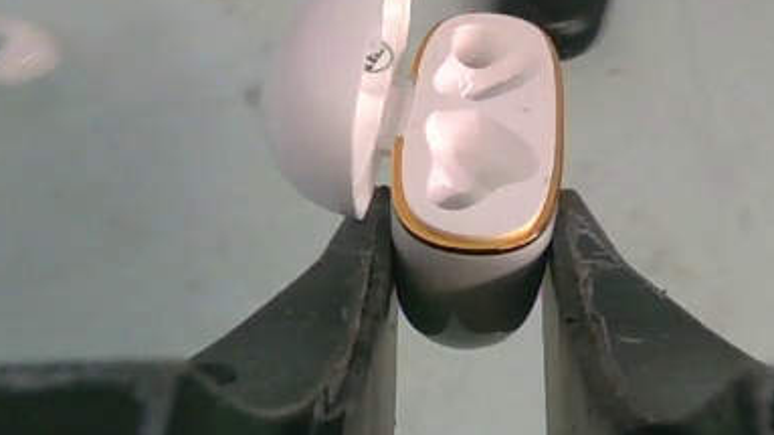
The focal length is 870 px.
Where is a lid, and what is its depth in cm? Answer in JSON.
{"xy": [332, 65], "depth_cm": 10.8}
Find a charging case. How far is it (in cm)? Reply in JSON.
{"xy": [451, 112], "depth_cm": 11.3}
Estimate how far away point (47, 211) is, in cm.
23.0
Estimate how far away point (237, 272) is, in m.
0.237
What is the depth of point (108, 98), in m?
0.251
